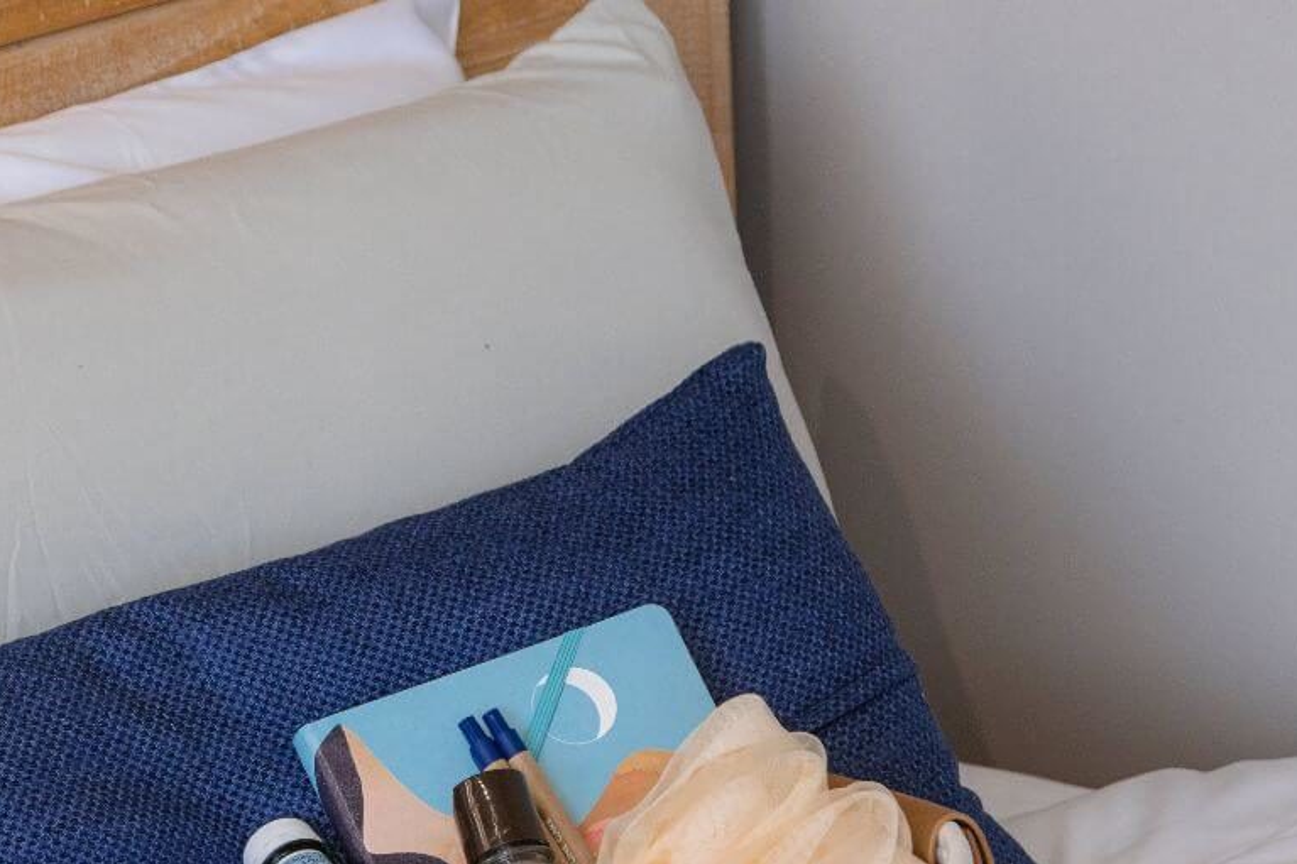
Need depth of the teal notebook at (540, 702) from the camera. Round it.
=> It's roughly 55 in from the lens.
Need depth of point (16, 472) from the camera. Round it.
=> It's roughly 56 in from the lens.
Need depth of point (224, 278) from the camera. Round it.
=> It's roughly 59 in from the lens.
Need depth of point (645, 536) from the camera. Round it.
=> It's roughly 58 in from the lens.
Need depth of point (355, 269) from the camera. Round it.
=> It's roughly 60 in from the lens.
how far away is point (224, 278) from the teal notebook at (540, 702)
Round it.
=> Around 10 in, point to point.
